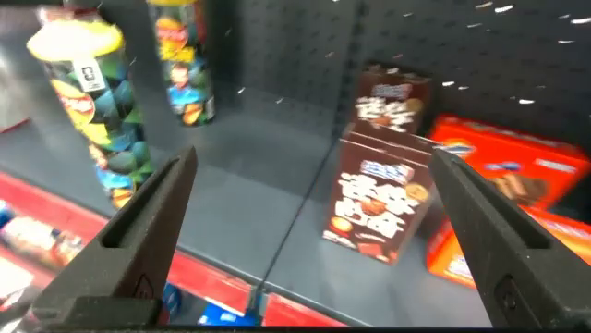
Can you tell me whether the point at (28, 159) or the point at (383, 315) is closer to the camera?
the point at (383, 315)
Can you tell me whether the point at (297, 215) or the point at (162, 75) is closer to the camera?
the point at (297, 215)
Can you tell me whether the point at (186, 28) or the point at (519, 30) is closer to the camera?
the point at (519, 30)
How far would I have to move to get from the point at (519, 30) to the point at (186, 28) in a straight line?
0.402 metres
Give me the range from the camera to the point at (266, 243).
0.356 metres
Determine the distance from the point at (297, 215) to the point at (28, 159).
0.399 metres
